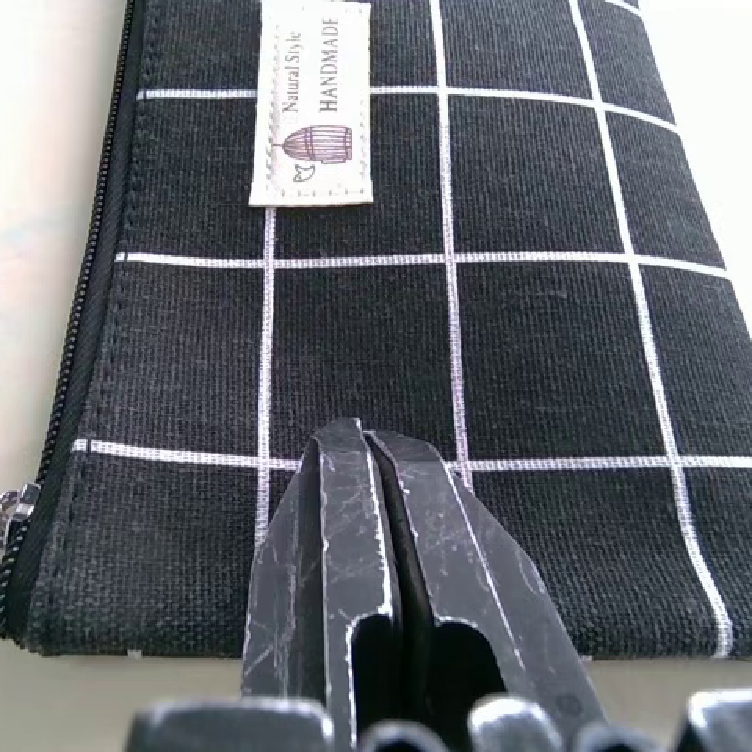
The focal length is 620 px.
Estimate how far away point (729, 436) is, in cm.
11.2
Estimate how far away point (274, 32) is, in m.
0.14
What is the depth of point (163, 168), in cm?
12.9
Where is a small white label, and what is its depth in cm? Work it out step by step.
Location: (309, 119)
Edge pixels: (257, 104), (370, 104)
Size in the image = 370 - 257 = 113 px
True size ~ 2.5 cm
Distance = focal length * true size / size in the image = 620 * 2.5 / 113 = 13.7 cm
